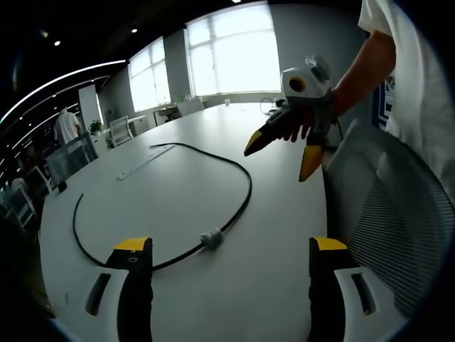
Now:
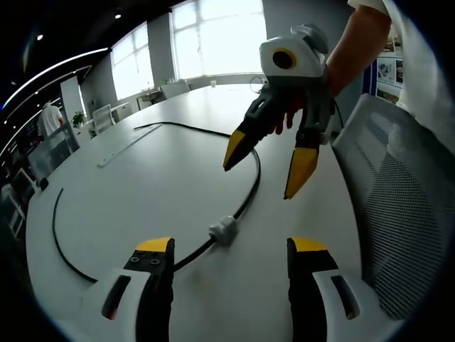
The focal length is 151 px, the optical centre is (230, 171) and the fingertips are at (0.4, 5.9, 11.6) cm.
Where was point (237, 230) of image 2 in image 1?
[222, 240]
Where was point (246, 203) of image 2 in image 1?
[234, 218]
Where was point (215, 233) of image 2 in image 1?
[204, 239]
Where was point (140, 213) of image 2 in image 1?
[153, 221]
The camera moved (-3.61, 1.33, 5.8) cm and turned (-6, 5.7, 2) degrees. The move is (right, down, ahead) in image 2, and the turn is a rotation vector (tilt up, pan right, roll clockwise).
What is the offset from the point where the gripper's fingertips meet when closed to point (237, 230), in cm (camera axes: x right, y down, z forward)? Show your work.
Same point in image 1: (222, 240)
Lens distortion: small
With the camera's turn undone = (222, 240) rotated by (6, -5.7, -2) degrees = (210, 223)
Parallax in x = 210 - 237 = -27 px
Pixels from centre = 210 - 230 = -20 px
Depth = (focal length * move right - pixels from centre * move ahead) / parallax = (151 * (-3.61) - (-20) * 5.8) / (-27) = (-545.11 - (-116)) / (-27) = -429.11 / (-27) = 15.9 cm
Right of the camera ≈ 0.8 cm
Down from the camera ≈ 6.6 cm
Offset = (right, down, depth) - fingertips = (0.8, 6.6, 15.9) - (0.4, 5.9, 11.6) = (0.4, 0.7, 4.3) cm
If I closed now, would that point be between the fingertips? no
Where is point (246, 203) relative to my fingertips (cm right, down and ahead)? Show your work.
Same point in image 1: (234, 218)
Lens distortion: small
With the camera's turn undone = (234, 218) rotated by (6, -5.7, -2) degrees = (220, 201)
Parallax in x = 220 - 246 = -26 px
Pixels from centre = 220 - 230 = -10 px
Depth = (focal length * move right - pixels from centre * move ahead) / parallax = (151 * (-3.61) - (-10) * 5.8) / (-26) = (-545.11 - (-58)) / (-26) = -487.11 / (-26) = 18.7 cm
Right of the camera = (x - centre x) * depth / focal length = (246 - 230) * 18.7 / 151 = 2.0 cm
Down from the camera = (y - centre y) * depth / focal length = (203 - 171) * 18.7 / 151 = 4.0 cm
Offset = (right, down, depth) - fingertips = (2.0, 4.0, 18.7) - (0.4, 5.9, 11.6) = (1.6, -1.9, 7.1) cm
If I closed now, would that point be between the fingertips? no
